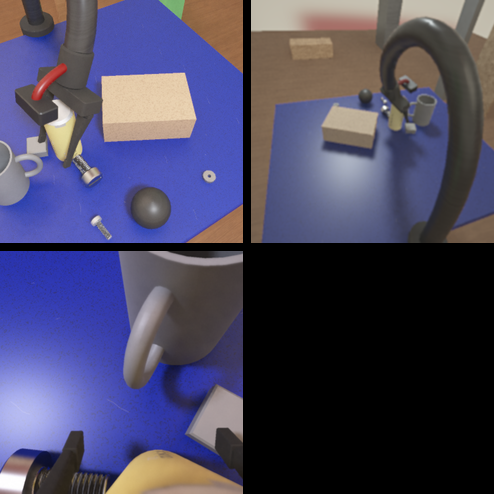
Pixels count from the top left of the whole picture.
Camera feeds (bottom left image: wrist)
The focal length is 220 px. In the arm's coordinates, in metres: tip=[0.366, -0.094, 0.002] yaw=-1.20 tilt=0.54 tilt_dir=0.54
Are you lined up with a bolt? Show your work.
Bolt: at (34, 472)
Where the gripper would land: (149, 439)
Offset right in the image ≈ -0.069 m
Offset up in the image ≈ -0.017 m
Image right, in the arm's axes = (cos(yaw), sin(yaw)) = (cos(-1.20), sin(-1.20)) = (0.362, -0.932)
Image up, in the arm's axes = (-sin(yaw), cos(yaw)) = (0.932, 0.362)
Move = offset right × image right + offset up × image up = -0.069 × (0.362, -0.932) + (-0.017) × (0.932, 0.362) = (-0.041, 0.058) m
Goal = tip + move = (0.366, -0.094) + (-0.041, 0.058) = (0.325, -0.036) m
Distance to move = √((-0.041)² + 0.058²) = 0.071 m
Lined up (within 0.02 m)? 0.071 ≥ 0.02, so no
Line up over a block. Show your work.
Block: at (230, 416)
Where the gripper would land: (149, 439)
Offset right in the image ≈ 0.051 m
Offset up in the image ≈ 0.012 m
Image right, in the arm's axes = (cos(yaw), sin(yaw)) = (cos(-1.20), sin(-1.20)) = (0.362, -0.932)
Image up, in the arm's axes = (-sin(yaw), cos(yaw)) = (0.932, 0.362)
Move = offset right × image right + offset up × image up = 0.051 × (0.362, -0.932) + 0.012 × (0.932, 0.362) = (0.030, -0.043) m
Goal = tip + move = (0.366, -0.094) + (0.030, -0.043) = (0.396, -0.137) m
Distance to move = √(0.030² + (-0.043)²) = 0.052 m
Lined up before moving (within 0.02 m)? 0.052 ≥ 0.02, so no
